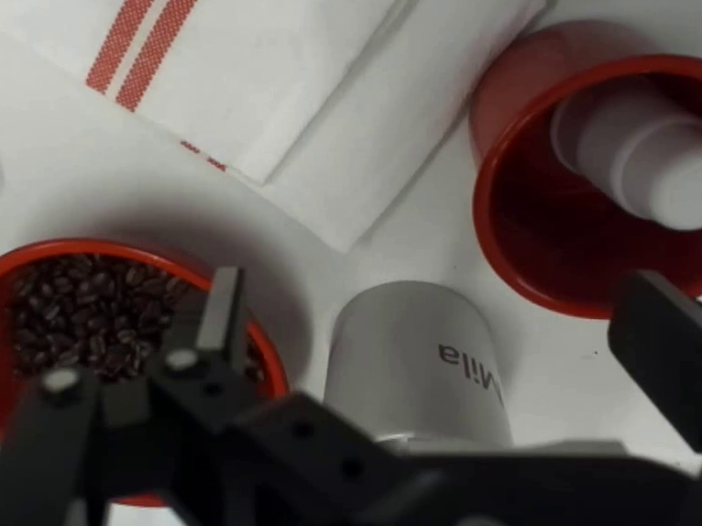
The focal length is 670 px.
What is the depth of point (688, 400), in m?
0.13
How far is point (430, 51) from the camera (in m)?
0.27
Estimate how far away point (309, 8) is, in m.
0.27
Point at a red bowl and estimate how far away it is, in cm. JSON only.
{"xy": [565, 243], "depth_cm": 26.8}
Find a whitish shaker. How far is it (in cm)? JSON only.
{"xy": [414, 385], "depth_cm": 26.7}
